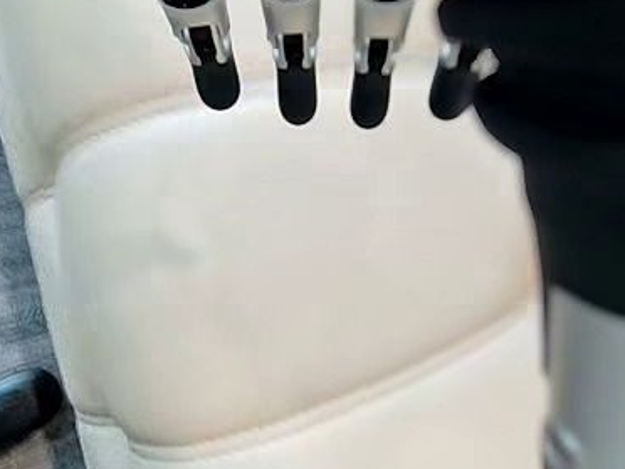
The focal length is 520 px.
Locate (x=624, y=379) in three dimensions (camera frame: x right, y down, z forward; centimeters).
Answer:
(4.2, 2.0, 6.9)

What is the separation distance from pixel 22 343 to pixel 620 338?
0.681 m

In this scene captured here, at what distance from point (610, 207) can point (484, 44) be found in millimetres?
26

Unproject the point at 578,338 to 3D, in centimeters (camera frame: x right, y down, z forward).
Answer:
(3.8, 1.5, 7.2)

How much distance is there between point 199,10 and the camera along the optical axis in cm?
14.0

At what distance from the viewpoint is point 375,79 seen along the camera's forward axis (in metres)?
0.176

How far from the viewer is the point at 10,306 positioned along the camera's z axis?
641 millimetres

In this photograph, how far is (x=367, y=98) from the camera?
0.213 meters

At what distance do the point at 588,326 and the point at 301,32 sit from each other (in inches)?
4.43

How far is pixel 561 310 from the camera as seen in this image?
0.073 meters

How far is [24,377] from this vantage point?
634 millimetres

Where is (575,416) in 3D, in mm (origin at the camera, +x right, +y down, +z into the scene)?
(39, 27, 77)

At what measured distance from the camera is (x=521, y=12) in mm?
56

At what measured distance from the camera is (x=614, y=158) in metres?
0.057

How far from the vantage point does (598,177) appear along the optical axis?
0.060 meters
